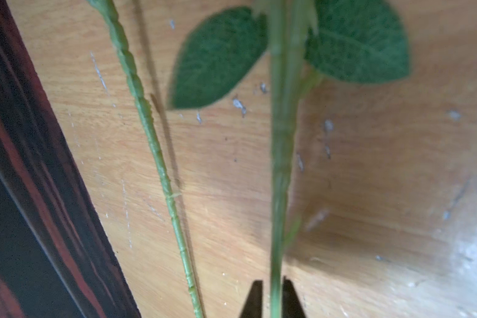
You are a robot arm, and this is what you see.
Input: how far is the green stem at (105, 6) off the gripper centerline, left or right?
Output: Left 6.9 cm
Input: How far forward is the green stem at (105, 6), measured from the fingertips along where the gripper points?
Output: 4.7 cm
Input: What vertical jog, in the gripper's own frame, puts the fingertips in line with the green stem at (105, 6)?
Output: Up 10.7 cm
